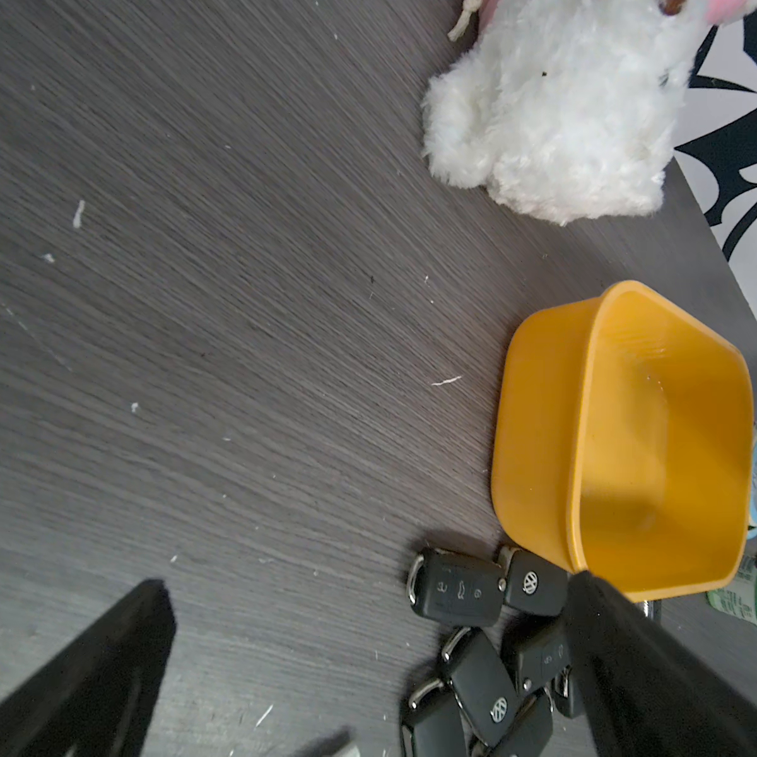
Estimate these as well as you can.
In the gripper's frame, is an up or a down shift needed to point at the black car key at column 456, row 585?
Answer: down
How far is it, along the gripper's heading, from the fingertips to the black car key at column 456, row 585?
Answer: 92 mm
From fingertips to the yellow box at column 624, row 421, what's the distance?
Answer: 325 mm
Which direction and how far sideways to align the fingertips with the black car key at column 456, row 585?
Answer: right by 50 mm
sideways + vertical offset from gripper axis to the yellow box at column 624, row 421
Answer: right by 211 mm / down by 104 mm
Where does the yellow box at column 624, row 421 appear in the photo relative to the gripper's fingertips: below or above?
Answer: above
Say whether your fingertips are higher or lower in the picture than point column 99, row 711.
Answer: higher
